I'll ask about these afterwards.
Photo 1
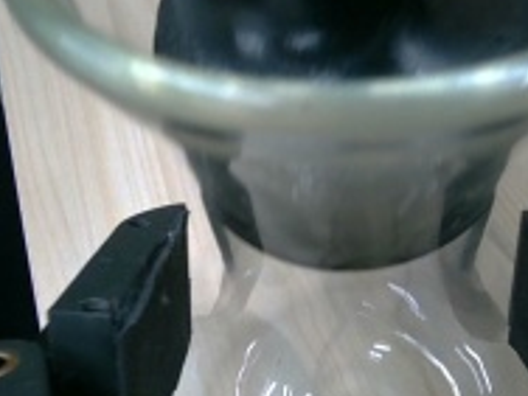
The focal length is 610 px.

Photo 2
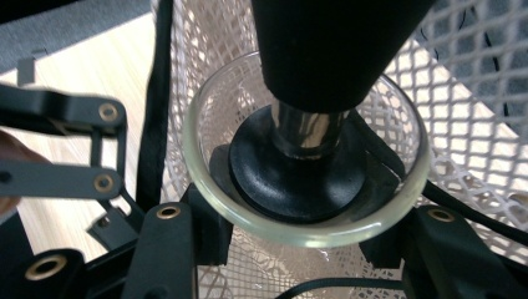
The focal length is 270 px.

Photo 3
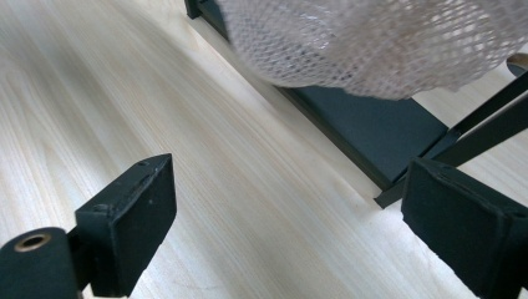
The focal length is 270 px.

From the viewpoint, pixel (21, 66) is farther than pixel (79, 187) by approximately 5.6 cm.
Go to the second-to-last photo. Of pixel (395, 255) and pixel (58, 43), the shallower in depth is pixel (395, 255).
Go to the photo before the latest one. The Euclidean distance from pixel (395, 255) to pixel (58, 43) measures 144.5 cm.
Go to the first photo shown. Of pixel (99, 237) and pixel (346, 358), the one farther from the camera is pixel (99, 237).
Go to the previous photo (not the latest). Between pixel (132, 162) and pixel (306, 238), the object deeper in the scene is pixel (132, 162).
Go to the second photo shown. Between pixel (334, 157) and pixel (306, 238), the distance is 2.3 cm.
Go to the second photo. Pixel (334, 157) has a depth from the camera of 7.3 cm.
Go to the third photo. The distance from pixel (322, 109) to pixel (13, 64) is 32.0 cm.
